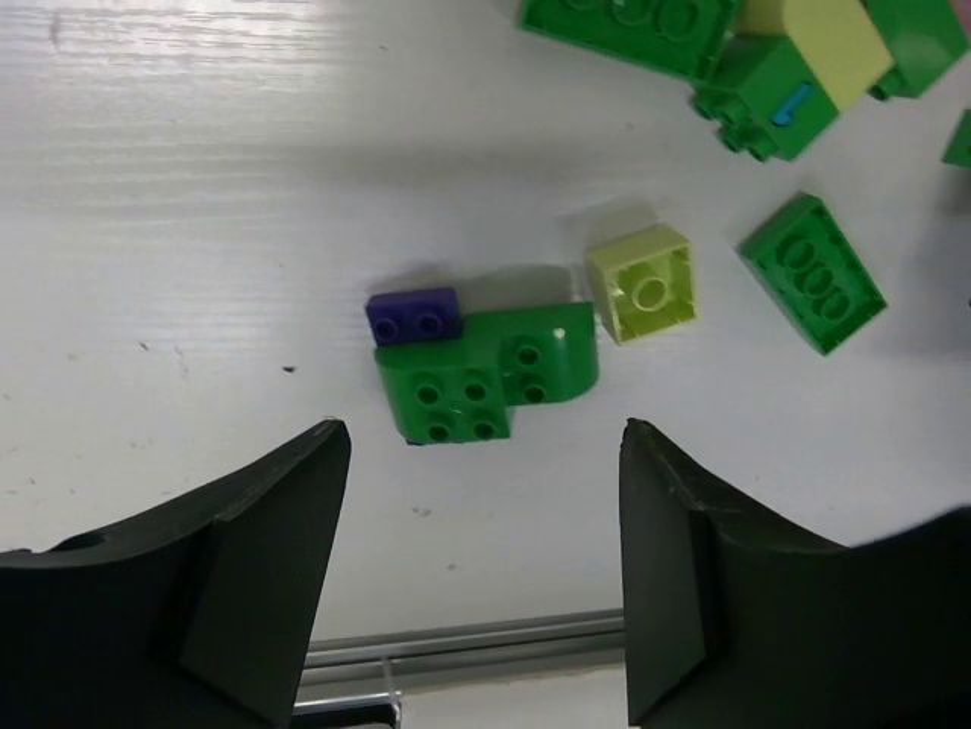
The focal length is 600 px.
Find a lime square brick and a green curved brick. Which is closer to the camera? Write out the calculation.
Lime square brick: pixel (642, 280), depth ≈ 20.8 cm
Green curved brick: pixel (763, 84), depth ≈ 17.2 cm
Compare the depths: 17.2 < 20.8
Closer: green curved brick
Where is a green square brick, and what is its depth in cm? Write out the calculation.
Location: (800, 254)
Endpoints: (779, 301), (851, 246)
Size in pixels = sqrt((851 - 779)^2 + (301 - 246)^2) = 91 px
Actual size ≈ 3.3 cm
Distance = focal length * actual size / size in pixels = 600 * 3.3 / 91 = 21.8 cm
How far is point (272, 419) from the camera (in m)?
0.236
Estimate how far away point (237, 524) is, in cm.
8.6
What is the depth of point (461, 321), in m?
0.219
